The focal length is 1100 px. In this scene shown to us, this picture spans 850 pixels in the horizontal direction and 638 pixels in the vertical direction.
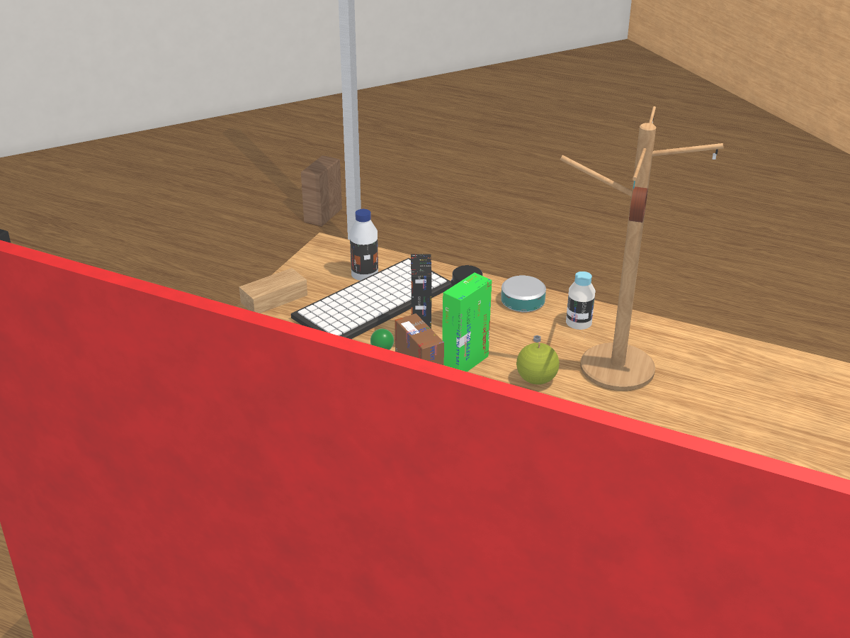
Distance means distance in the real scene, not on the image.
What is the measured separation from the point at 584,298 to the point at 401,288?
14.15 inches

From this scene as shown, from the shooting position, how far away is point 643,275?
146.90 inches

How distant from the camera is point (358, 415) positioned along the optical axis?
1195mm

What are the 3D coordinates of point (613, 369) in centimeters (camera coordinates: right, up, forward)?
(32.9, -8.8, 191.6)

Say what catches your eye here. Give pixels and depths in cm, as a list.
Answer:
- ball (382, 339): 195.2 cm
- box (421, 286): 191.5 cm

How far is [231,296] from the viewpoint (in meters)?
3.609

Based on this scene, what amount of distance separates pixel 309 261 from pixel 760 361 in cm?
90.2

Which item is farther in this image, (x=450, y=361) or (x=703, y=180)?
(x=703, y=180)

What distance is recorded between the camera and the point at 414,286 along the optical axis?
191.4 centimetres

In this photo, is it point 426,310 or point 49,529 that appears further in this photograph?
point 426,310

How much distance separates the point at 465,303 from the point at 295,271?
443 millimetres

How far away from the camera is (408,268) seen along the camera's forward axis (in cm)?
219.0

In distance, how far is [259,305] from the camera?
6.803ft

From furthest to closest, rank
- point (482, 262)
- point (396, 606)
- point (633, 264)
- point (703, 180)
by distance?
point (703, 180) > point (482, 262) > point (633, 264) > point (396, 606)

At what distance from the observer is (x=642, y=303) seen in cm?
358.8

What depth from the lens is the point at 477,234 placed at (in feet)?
12.998

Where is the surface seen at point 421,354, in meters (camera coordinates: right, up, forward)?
(-0.005, -0.053, 1.664)

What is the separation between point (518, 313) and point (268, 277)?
0.486m
